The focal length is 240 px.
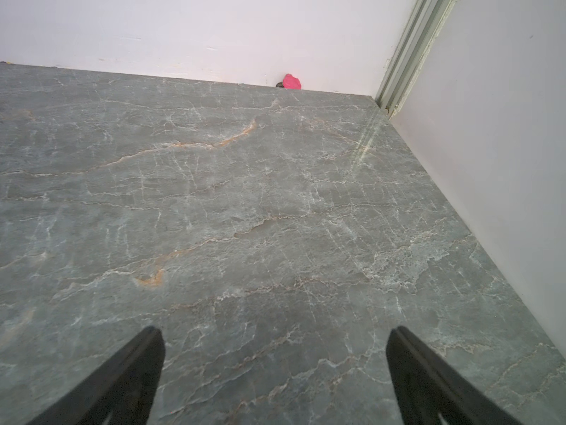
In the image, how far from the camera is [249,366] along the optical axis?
15.1cm

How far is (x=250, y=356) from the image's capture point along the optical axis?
0.507 ft

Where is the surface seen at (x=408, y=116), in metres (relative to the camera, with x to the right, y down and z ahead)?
(0.210, -0.150, 0.406)

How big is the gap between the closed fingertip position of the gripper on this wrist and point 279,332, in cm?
7.6

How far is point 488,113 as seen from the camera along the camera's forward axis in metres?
0.281

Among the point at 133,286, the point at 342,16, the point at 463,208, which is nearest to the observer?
the point at 133,286

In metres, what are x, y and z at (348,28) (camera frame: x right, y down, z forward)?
(0.106, -0.282, 0.389)

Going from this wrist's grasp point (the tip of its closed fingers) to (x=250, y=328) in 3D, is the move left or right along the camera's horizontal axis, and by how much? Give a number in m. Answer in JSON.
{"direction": "left", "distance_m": 0.019}

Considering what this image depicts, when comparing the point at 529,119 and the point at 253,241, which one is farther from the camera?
the point at 529,119

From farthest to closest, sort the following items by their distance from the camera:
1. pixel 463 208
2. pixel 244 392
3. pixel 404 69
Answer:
pixel 404 69
pixel 463 208
pixel 244 392

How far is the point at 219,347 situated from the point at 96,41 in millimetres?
429

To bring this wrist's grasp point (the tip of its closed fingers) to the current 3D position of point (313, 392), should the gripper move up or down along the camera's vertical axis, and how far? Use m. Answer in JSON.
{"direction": "down", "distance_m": 0.055}

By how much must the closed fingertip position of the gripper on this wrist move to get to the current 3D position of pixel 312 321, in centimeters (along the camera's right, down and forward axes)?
(2.4, 2.5, 7.9)

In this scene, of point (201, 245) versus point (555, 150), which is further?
point (555, 150)

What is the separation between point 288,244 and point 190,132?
7.03 inches

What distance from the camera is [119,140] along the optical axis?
0.822 ft

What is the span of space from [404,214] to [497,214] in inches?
3.83

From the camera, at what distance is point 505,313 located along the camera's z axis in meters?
0.209

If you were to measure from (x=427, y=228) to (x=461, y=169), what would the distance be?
108mm

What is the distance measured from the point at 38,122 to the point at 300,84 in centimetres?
37.1

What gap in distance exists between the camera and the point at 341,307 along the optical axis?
18.5 centimetres

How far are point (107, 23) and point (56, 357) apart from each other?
39.4 cm

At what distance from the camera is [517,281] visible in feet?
0.789

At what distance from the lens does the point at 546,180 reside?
22.9cm

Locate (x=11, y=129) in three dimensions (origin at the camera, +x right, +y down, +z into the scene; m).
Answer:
(-0.283, -0.080, 0.232)

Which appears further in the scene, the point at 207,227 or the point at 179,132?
the point at 179,132

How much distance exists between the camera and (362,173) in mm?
290
